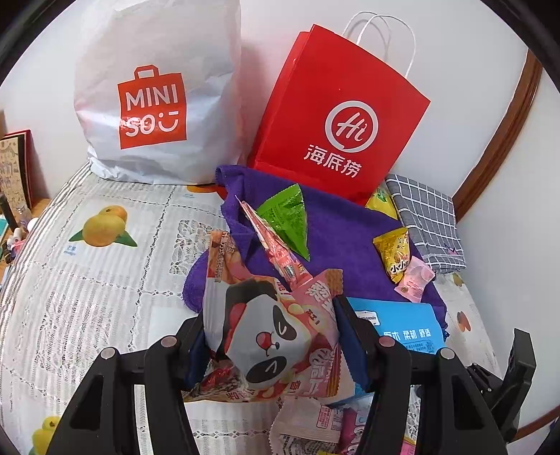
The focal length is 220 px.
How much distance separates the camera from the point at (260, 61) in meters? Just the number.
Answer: 0.293
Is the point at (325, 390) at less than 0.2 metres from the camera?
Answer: yes
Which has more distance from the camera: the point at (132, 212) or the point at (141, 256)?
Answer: point at (132, 212)
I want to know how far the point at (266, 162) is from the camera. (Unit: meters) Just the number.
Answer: 0.323
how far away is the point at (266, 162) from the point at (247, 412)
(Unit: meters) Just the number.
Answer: 0.312
